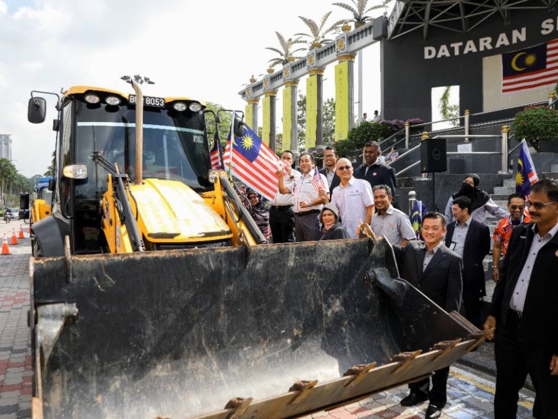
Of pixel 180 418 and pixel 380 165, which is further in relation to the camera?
pixel 380 165

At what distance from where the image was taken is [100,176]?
557cm

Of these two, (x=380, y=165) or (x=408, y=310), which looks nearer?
(x=408, y=310)

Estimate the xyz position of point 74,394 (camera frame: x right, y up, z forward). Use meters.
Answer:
(-1.18, -1.07, 2.81)

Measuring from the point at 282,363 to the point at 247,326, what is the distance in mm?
372

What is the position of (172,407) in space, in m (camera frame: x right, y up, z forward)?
(-0.66, -1.23, 3.02)

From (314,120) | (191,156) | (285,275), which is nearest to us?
(285,275)

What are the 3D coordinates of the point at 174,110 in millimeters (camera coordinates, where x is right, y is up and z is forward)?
(-1290, 1225, 6024)

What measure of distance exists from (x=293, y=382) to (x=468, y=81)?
23763mm

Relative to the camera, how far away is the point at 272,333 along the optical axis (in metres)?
3.49

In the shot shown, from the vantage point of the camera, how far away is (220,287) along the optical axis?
333cm

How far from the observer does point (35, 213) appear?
9.26 metres

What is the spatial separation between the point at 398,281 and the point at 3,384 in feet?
13.1

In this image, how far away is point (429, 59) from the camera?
82.0 feet

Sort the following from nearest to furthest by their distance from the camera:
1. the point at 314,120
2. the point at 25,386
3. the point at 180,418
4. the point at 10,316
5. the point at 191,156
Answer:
the point at 180,418 < the point at 25,386 < the point at 191,156 < the point at 10,316 < the point at 314,120

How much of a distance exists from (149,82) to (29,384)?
11.8ft

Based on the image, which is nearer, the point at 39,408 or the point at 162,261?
the point at 39,408

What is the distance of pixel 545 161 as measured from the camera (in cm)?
1186

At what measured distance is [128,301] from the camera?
301cm

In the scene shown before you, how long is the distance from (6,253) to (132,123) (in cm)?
1239

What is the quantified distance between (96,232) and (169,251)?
2768 millimetres

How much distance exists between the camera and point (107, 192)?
507 cm

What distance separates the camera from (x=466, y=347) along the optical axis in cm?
331
